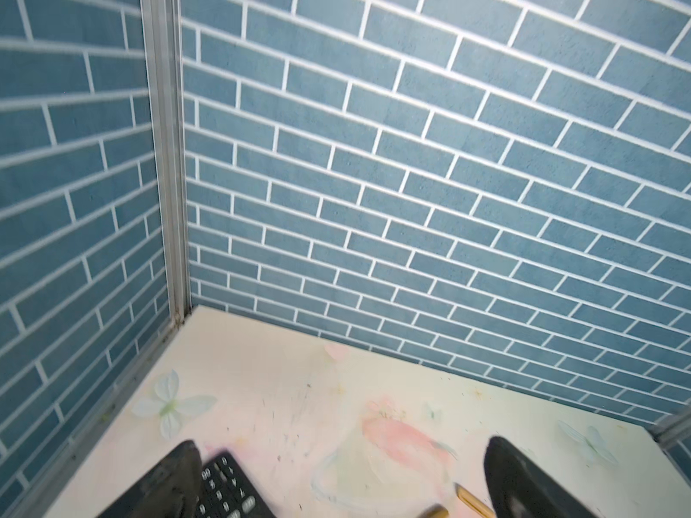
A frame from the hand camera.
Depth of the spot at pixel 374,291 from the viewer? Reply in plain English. It's about 0.589 m away.
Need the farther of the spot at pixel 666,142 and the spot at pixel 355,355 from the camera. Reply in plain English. The spot at pixel 355,355 is further away.
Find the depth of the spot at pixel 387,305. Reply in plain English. Close to 0.603 m.
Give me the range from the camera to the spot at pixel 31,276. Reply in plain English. Close to 0.325 m.
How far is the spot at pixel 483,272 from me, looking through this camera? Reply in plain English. Looks like 0.554 m.
